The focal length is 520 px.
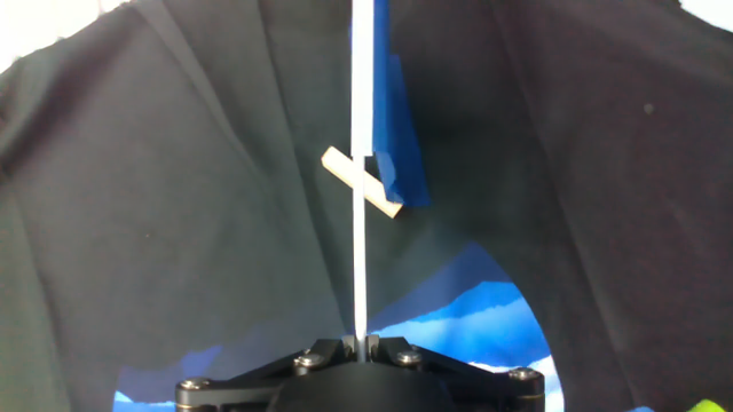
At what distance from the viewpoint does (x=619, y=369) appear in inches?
16.66

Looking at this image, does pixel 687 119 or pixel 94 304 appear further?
pixel 687 119

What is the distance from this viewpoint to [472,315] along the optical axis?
16.82 inches

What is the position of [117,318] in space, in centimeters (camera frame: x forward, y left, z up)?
(42.0, 20.4, -9.5)

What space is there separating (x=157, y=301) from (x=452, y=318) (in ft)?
0.79

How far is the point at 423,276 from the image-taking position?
1.414 ft

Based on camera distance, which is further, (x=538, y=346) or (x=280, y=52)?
(x=280, y=52)

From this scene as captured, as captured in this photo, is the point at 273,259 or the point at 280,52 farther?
the point at 280,52

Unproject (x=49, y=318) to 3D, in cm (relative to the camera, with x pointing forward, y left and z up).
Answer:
(41.9, 25.8, -9.5)

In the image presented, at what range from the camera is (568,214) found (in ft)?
1.45

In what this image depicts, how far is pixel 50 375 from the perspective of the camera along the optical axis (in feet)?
1.35

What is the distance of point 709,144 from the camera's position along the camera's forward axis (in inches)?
17.81

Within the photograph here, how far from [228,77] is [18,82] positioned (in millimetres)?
176

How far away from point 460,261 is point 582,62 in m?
0.21

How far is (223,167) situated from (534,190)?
26.6 cm

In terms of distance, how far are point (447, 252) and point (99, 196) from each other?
0.969 ft

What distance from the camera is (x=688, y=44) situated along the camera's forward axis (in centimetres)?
46.4

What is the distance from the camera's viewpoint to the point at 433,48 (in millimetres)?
461

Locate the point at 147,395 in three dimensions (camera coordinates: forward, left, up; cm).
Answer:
(41.2, 17.6, -15.4)

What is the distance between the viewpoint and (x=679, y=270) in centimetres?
43.6

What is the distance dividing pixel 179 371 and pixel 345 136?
0.771 feet
